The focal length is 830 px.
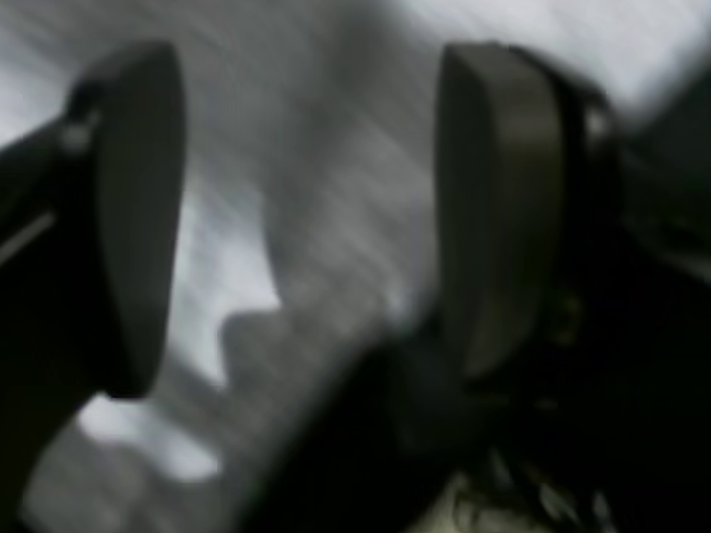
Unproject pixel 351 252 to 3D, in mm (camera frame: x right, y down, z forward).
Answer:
(-1, -3, 173)

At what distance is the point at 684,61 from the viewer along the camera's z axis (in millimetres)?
182

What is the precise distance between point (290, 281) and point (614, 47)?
87 millimetres

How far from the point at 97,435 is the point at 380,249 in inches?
2.66

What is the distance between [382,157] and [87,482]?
0.088 meters

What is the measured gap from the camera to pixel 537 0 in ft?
0.578

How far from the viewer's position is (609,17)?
0.179 meters

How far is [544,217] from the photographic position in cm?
8.6

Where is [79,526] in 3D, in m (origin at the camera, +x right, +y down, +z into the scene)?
(-0.054, 0.050, 0.168)

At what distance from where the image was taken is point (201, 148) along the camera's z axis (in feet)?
0.552

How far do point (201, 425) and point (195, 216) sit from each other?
42 millimetres

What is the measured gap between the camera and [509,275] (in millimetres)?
87

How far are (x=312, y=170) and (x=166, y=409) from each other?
56 mm

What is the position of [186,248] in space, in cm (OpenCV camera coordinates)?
(-3.5, -0.4, 16.9)

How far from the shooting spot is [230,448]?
0.563 ft

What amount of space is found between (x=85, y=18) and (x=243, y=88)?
0.036 metres

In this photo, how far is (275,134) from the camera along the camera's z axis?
17.0 centimetres

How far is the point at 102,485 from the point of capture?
6.62 inches
